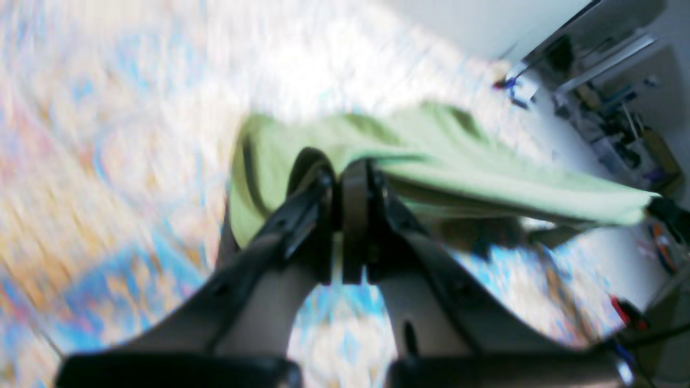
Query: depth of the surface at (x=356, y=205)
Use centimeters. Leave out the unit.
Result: 10.0
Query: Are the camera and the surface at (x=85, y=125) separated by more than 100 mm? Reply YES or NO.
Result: YES
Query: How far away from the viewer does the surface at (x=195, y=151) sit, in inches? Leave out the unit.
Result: 12.1
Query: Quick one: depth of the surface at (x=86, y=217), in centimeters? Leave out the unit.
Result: 23.6
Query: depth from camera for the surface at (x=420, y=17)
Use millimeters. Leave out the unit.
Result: 768
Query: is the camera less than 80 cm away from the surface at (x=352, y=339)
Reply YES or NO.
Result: YES
